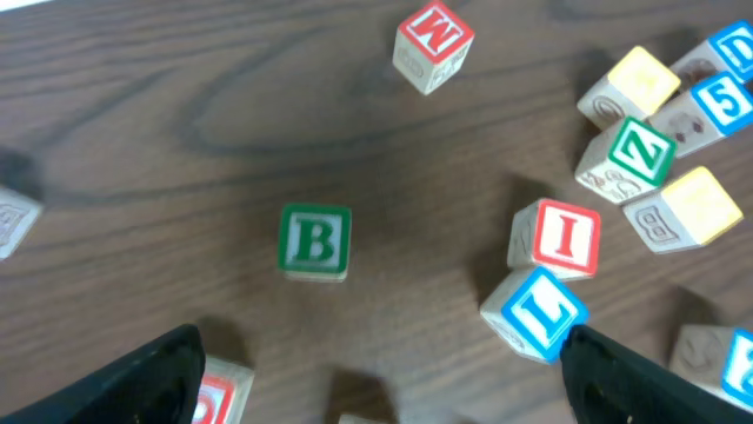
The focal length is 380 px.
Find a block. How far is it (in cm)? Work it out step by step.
Pixel: (532, 310)
Edges: (508, 342), (563, 285)
Size in the image = √((563 − 508)² + (342 − 285)²) = 79 px
Real size ≈ 3.6 cm
Distance = focal length × real size ÷ size in the image = 380 × 3.6 ÷ 79 = 17.3 cm
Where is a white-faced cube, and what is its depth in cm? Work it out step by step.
Pixel: (710, 112)
Edges: (689, 90), (718, 140)
Size in the image = √((718 − 689)² + (140 − 90)²) = 58 px
Real size ≈ 3.0 cm
Distance = focal length × real size ÷ size in the image = 380 × 3.0 ÷ 58 = 19.7 cm
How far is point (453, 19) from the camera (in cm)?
19.8
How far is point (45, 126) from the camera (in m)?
0.20
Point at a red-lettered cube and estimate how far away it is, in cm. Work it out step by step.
Pixel: (555, 233)
Edges: (549, 268), (563, 203)
Size in the image = √((563 − 549)² + (268 − 203)²) = 66 px
Real size ≈ 3.2 cm
Distance = focal length × real size ÷ size in the image = 380 × 3.2 ÷ 66 = 18.4 cm
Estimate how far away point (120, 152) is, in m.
0.20
